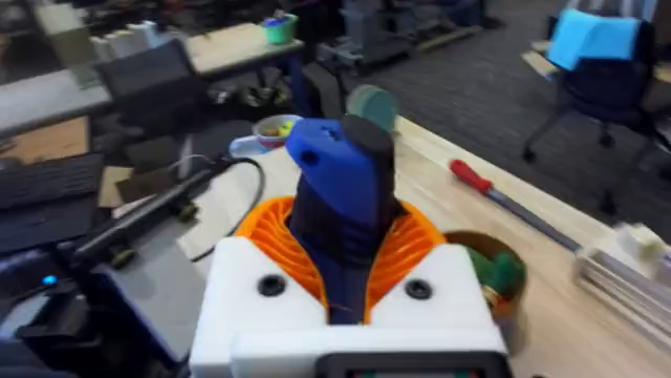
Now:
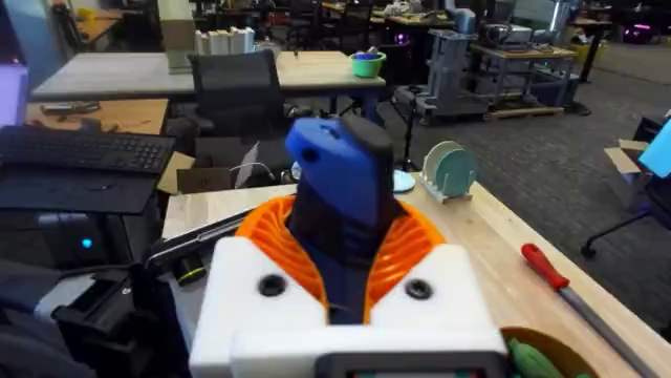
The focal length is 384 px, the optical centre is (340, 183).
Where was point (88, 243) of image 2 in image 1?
[51, 279]
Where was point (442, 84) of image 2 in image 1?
[364, 31]
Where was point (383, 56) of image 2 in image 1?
[293, 17]
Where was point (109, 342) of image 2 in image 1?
[78, 343]
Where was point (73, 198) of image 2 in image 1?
[14, 240]
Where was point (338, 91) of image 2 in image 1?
[260, 64]
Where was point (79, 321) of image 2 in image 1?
[43, 333]
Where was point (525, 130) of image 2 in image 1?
[451, 57]
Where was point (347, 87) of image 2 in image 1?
[268, 58]
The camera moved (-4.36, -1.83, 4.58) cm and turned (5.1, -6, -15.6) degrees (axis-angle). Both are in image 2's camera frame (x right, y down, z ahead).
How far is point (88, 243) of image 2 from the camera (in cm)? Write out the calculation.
Match in image 1: (51, 279)
Lens distortion: small
Corrected for the turn = (51, 279) rotated by (-5.1, 6, 15.6) degrees = (87, 235)
Shift in y = 235 - 243 = -8 px, too small to triangulate
Depth by eye ≈ 148.3 cm
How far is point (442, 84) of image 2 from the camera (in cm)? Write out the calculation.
Match in image 1: (364, 31)
Lens distortion: small
Corrected for the turn = (364, 31) rotated by (-5.1, 6, 15.6) degrees = (438, 84)
Shift in x = 438 - 442 = -4 px, too small to triangulate
Depth by eye ≈ 417.4 cm
